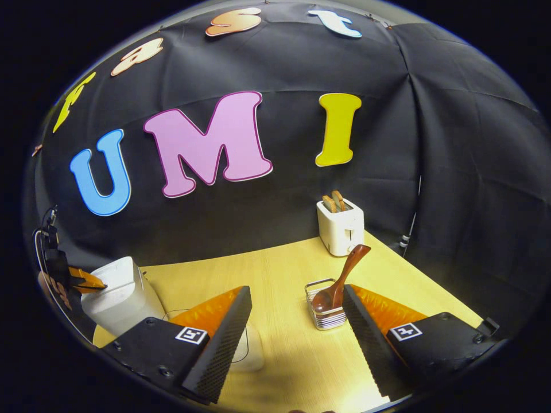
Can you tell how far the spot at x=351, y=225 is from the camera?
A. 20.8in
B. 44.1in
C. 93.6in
A
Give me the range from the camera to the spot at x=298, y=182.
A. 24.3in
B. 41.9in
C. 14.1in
A
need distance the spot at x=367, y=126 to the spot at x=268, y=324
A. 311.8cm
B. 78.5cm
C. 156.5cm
B
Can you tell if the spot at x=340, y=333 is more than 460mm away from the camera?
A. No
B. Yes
A
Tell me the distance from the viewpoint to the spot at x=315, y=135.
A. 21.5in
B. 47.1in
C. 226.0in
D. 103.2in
A
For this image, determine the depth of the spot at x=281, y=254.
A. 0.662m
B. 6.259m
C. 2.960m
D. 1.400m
A
